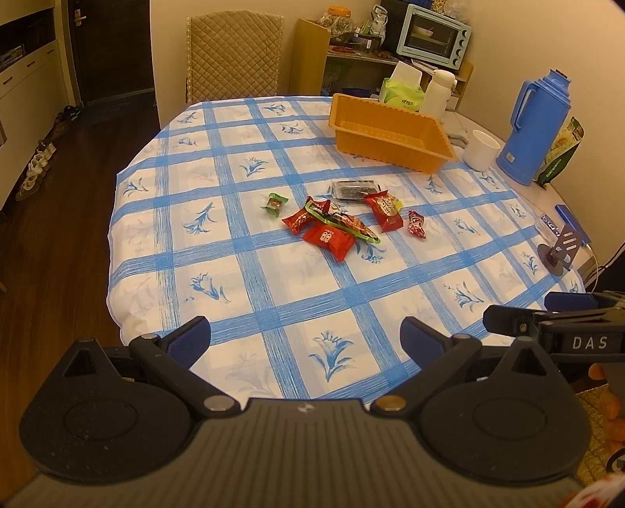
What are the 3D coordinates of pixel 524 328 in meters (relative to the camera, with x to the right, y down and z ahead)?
(0.131, 0.046, 0.141)

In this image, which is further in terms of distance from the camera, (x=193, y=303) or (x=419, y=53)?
(x=419, y=53)

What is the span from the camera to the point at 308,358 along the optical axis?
0.31 metres

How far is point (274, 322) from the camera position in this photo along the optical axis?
1.089 ft

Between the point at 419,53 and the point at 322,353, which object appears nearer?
the point at 322,353

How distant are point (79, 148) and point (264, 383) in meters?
2.48

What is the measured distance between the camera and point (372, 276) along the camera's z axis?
1.293ft

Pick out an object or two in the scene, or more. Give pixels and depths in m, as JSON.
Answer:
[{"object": "small green candy", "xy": [274, 203], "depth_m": 0.434}, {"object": "white cup", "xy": [481, 150], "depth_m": 0.601}, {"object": "long green-edged pack", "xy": [344, 224], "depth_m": 0.405}, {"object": "red candy", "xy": [416, 224], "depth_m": 0.452}, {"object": "empty orange tray", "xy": [439, 156], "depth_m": 0.520}, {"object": "blue-checked cloth", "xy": [274, 306], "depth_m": 0.345}]

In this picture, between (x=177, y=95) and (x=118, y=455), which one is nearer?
(x=118, y=455)

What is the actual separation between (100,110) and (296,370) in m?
3.13

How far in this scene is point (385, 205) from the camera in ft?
1.45

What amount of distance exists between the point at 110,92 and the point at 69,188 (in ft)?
5.09

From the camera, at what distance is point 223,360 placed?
29.3cm

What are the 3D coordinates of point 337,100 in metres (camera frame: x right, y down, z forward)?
(0.060, -0.355, 0.615)

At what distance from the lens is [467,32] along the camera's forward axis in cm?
108.1

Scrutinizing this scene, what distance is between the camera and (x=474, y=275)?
425 mm

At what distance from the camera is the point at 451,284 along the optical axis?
40.7cm

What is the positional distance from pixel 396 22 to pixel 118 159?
6.272 ft
